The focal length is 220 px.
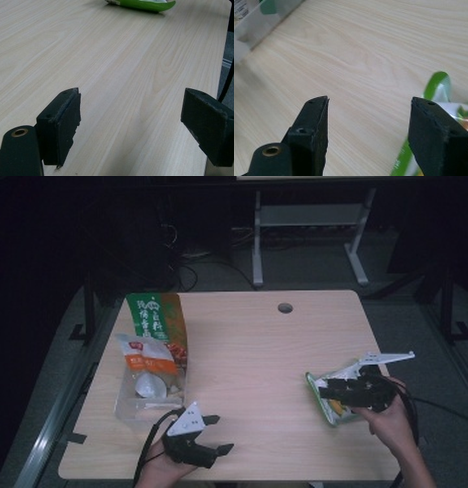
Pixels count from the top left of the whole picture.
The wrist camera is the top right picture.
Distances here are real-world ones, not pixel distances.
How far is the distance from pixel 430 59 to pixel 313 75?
0.147 meters

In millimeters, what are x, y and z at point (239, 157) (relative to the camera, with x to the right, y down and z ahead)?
(-134, 83, 258)

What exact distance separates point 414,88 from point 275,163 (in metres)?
0.188

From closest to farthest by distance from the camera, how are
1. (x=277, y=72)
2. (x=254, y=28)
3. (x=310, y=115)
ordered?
(x=310, y=115)
(x=277, y=72)
(x=254, y=28)

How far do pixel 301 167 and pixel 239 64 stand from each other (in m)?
0.360

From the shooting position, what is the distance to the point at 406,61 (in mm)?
250

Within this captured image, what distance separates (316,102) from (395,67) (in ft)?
0.569

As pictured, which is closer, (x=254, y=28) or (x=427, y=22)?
(x=427, y=22)

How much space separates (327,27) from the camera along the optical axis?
345 mm

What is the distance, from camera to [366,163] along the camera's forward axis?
19.9 centimetres

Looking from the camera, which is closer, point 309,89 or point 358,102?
point 358,102

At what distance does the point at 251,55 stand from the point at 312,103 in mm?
333

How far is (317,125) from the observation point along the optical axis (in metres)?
0.075

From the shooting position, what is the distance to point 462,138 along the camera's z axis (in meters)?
0.068

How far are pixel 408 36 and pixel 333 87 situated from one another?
11.2cm

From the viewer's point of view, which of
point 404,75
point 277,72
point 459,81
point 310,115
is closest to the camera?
point 310,115

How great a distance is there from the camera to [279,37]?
1.246 feet

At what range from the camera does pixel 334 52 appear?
30.5cm

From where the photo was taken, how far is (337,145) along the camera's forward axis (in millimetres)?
220

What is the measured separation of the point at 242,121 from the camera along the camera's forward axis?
291 mm

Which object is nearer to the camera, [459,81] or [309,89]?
[459,81]

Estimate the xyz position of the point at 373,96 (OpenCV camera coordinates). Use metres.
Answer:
(0.025, 0.009, 0.239)

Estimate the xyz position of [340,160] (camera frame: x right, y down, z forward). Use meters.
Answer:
(-0.010, 0.070, 0.210)
